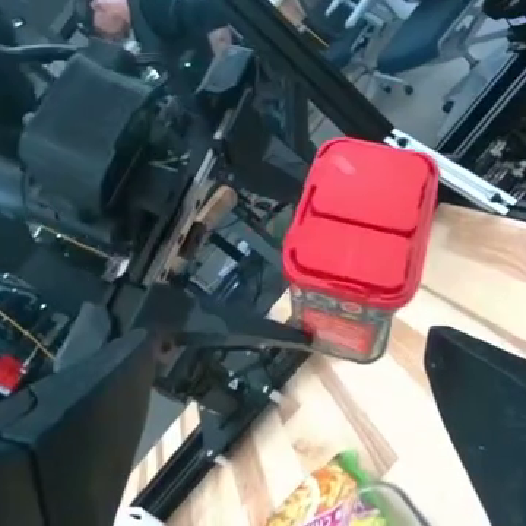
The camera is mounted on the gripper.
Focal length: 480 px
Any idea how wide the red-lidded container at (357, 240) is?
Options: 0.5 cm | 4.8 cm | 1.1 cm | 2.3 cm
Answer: 4.8 cm
